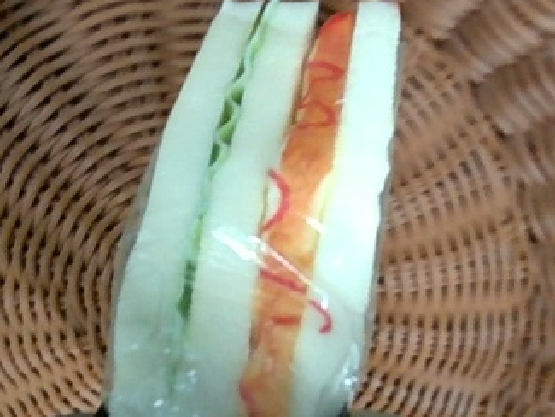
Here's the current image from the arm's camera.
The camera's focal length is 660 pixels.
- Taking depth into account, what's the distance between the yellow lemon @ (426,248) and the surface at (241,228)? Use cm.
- Not found
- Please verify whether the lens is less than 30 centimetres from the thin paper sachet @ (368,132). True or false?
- Not in frame
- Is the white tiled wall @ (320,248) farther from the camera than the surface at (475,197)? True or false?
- White tiled wall not found
